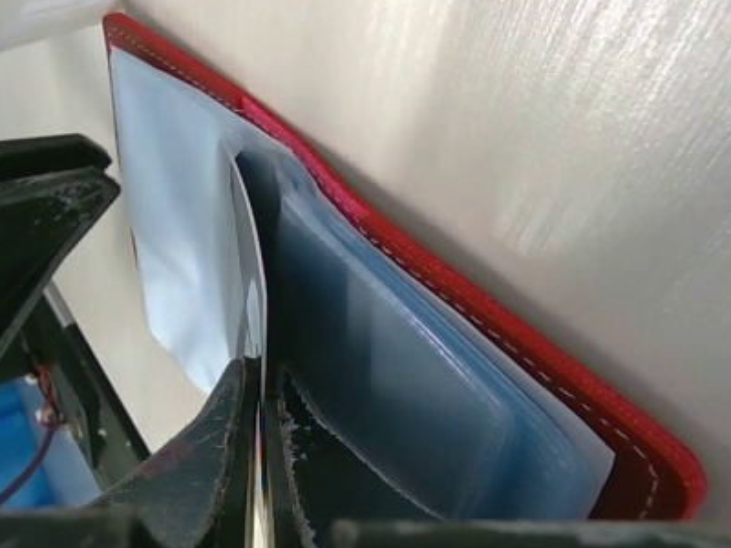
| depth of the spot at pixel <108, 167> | 22.2 centimetres |
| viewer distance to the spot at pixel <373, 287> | 11.1 centimetres |
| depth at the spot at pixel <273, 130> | 12.9 centimetres |
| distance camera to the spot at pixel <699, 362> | 7.9 centimetres |
